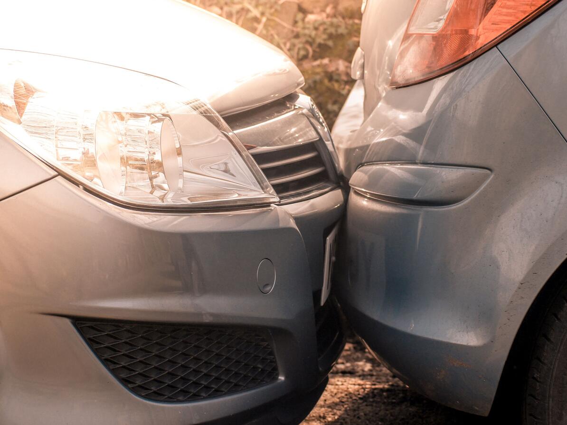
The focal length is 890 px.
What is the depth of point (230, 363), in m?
1.356
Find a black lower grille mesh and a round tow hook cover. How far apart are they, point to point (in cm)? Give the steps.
Black lower grille mesh: at (182, 358), depth ≈ 131.0 cm
Round tow hook cover: at (266, 275), depth ≈ 133.2 cm
Offset across the image ≈ 17.2 cm
Depth offset = 133.2 - 131.0 = 2.2 cm
Distance = sqrt(offset across the image^2 + depth offset^2) = sqrt(17.2^2 + 2.2^2) = 17.3 cm
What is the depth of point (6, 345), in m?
1.209
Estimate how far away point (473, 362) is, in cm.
131.5
